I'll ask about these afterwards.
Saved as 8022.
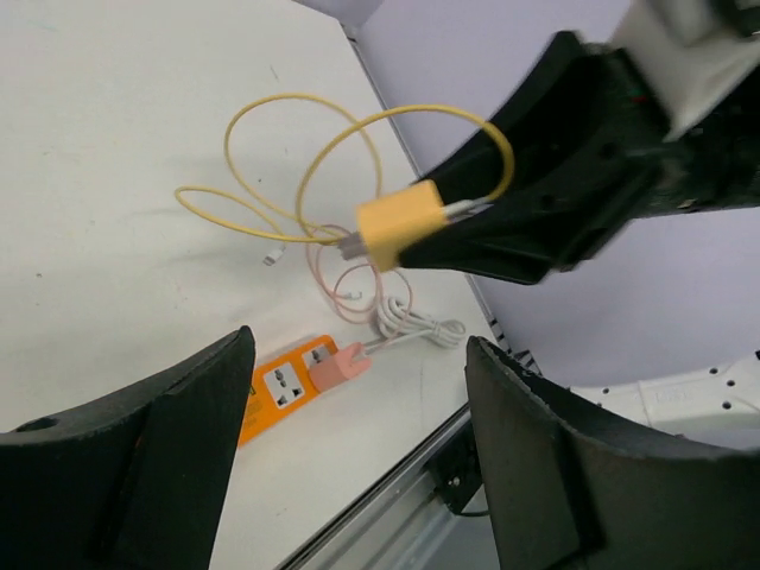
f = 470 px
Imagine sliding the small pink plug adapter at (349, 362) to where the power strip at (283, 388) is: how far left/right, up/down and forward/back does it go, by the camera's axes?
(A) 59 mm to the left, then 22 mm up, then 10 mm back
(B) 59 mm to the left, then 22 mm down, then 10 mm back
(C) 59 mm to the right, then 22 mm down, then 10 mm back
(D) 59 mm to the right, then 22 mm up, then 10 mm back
B

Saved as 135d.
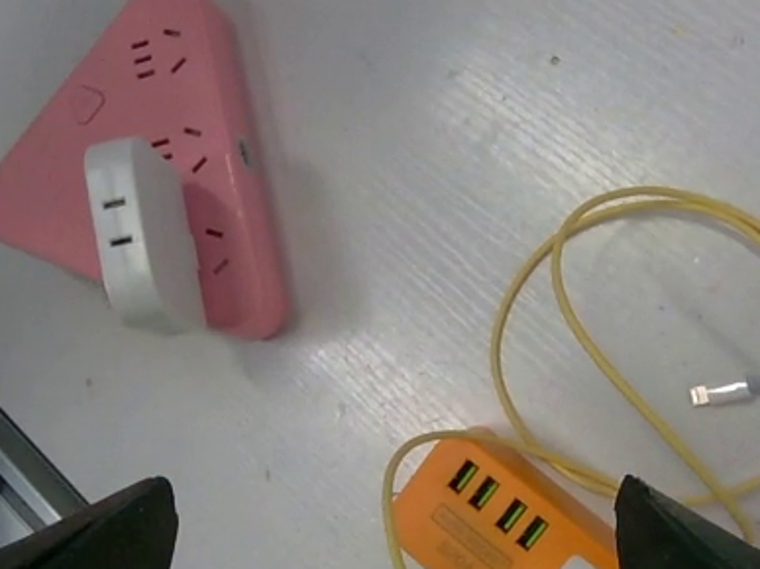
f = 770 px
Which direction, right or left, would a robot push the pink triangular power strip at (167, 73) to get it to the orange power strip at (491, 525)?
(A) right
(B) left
A

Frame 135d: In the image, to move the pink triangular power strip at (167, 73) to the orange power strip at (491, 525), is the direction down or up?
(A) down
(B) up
A

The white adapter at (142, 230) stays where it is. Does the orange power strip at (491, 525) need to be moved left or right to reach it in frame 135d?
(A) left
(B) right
A

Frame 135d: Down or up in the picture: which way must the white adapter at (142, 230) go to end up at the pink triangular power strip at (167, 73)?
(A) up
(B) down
A

